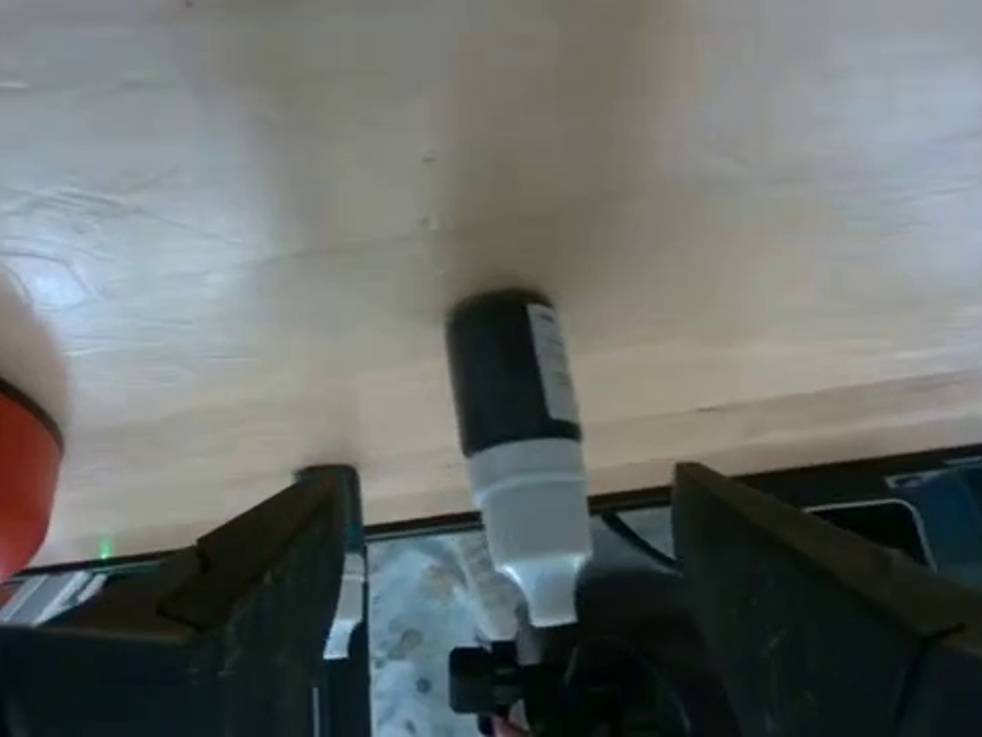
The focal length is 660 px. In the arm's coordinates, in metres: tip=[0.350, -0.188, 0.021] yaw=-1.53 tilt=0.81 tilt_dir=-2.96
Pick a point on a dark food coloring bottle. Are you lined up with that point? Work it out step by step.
Dark food coloring bottle: at (508, 400)
Where the gripper would land, going straight down: (460, 345)
Offset right in the image ~ 0.003 m
Offset up in the image ~ 0.018 m (as if seen from straight overhead; perspective puts the point's pixel below the landing spot)
Image right, in the arm's axes = (cos(yaw), sin(yaw)) = (cos(-1.53), sin(-1.53)) = (0.041, -0.999)
Image up, in the arm's axes = (-sin(yaw), cos(yaw)) = (0.999, 0.041)
Move = offset right * image right + offset up * image up = 0.003 * (0.041, -0.999) + 0.018 * (0.999, 0.041) = (0.018, -0.002) m
Target = tip + move = (0.350, -0.188) + (0.018, -0.002) = (0.368, -0.190) m
Distance to move = sqrt(0.018**2 + (-0.002)**2) = 0.018 m
Lined up (within 0.02 m)? 0.018 < 0.02, so yes
